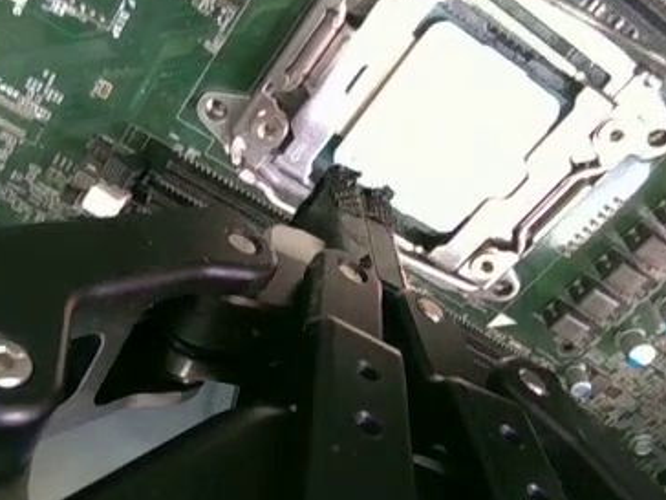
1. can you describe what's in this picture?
a black robotic gripper is reaching over a green circuit board, with its tips close to a metal-framed cpu socket.
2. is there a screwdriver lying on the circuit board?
no
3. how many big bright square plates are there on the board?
just one
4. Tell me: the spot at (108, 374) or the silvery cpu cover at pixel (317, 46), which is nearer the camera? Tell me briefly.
It looks like the spot at (108, 374) is nearer.
